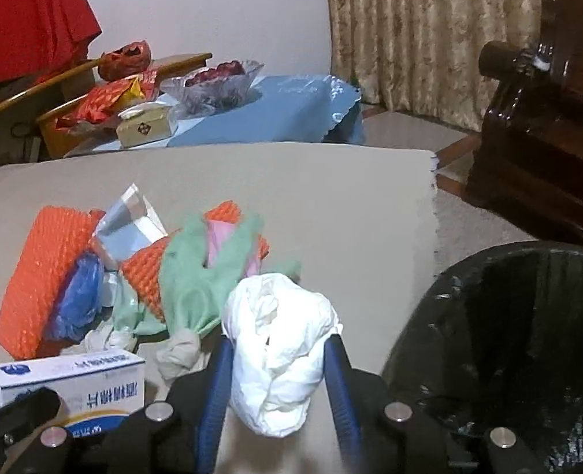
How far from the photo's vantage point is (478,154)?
1159 millimetres

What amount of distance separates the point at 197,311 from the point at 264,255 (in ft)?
0.324

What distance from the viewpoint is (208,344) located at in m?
0.263

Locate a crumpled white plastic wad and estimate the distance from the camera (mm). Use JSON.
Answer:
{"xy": [283, 361], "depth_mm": 117}

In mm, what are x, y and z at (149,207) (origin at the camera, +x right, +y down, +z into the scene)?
(-155, -34, 367)

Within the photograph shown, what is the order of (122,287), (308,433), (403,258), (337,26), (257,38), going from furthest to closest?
(337,26)
(257,38)
(403,258)
(122,287)
(308,433)

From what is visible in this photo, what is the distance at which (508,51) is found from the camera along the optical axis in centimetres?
90.2

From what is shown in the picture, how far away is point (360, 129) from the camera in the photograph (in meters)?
1.124

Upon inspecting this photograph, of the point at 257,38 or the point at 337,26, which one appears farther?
the point at 337,26

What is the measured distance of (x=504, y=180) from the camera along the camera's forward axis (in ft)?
3.589

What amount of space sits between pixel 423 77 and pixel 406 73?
0.124 metres

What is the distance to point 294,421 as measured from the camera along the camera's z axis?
0.116 metres

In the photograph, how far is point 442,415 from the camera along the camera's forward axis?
16.9 centimetres

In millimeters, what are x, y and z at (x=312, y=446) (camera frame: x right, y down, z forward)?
(14, 130, 194)

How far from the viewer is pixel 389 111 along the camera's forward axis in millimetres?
2236

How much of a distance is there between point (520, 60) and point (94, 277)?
1.296m

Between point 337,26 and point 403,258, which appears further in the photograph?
point 337,26

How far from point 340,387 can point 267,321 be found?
0.147 feet
